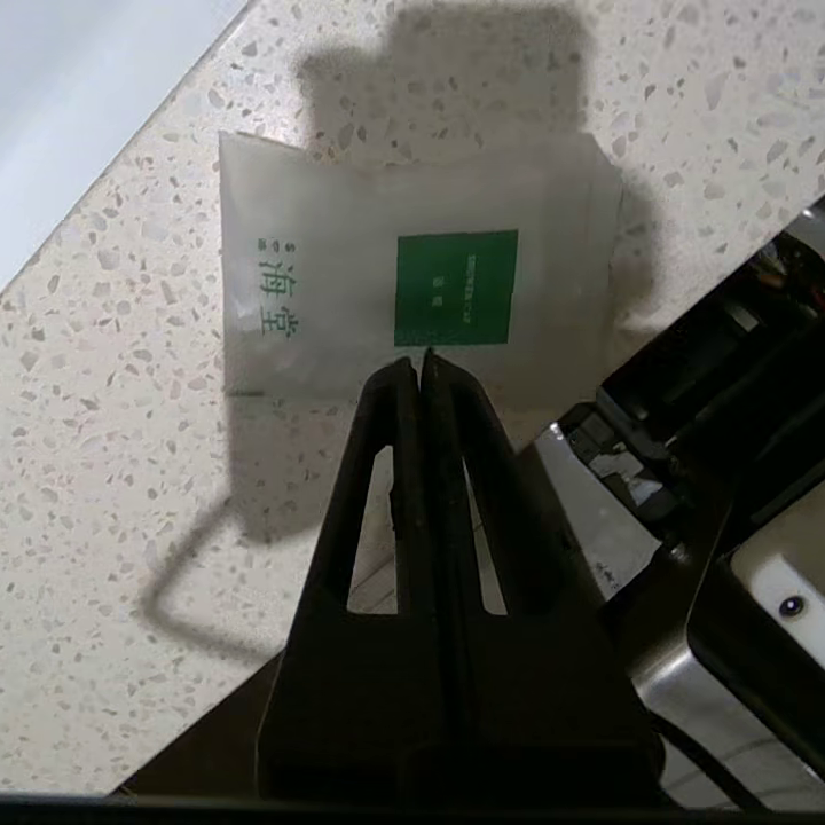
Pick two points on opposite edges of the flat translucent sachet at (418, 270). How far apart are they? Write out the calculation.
Physical size ≈ 9.3 cm
Edge pixels: (223, 270), (607, 271)
Size in the image = sqrt((607 - 223)^2 + (271 - 270)^2) = 384 px
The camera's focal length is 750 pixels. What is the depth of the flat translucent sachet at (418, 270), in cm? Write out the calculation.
Depth = focal length * physical size / size in the image = 750 * 9.3 / 384 = 18.2 cm
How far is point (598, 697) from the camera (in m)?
0.07
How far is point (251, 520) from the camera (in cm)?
21.7
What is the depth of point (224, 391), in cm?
20.5
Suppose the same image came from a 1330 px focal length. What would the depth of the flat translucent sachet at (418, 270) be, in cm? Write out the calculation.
Depth = focal length * physical size / size in the image = 1330 * 9.3 / 384 = 32.2 cm
